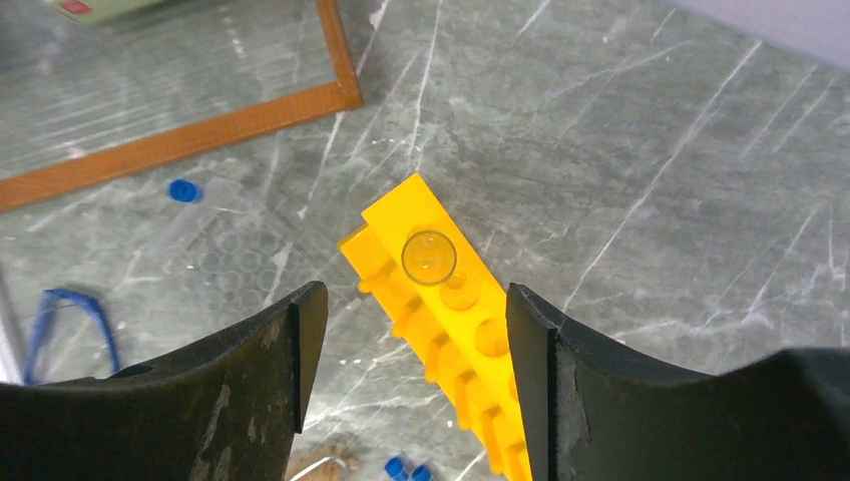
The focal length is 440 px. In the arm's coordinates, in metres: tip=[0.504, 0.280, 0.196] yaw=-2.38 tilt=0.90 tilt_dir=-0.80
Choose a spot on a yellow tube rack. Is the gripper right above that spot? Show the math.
Yellow tube rack: at (471, 331)
Where the gripper would land: (425, 277)
Offset right in the image ≈ 0.025 m
Offset up in the image ≈ -0.029 m
Image right, in the arm's axes = (cos(yaw), sin(yaw)) = (cos(-2.38), sin(-2.38)) = (-0.724, -0.690)
Image up, in the arm's axes = (-sin(yaw), cos(yaw)) = (0.690, -0.724)
Move = offset right × image right + offset up × image up = 0.025 × (-0.724, -0.690) + (-0.029) × (0.690, -0.724) = (-0.038, 0.004) m
Goal = tip + move = (0.504, 0.280) + (-0.038, 0.004) = (0.466, 0.284) m
Length of the move = √((-0.038)² + 0.004²) = 0.038 m
Lined up (within 0.02 m)? 0.038 ≥ 0.02, so no
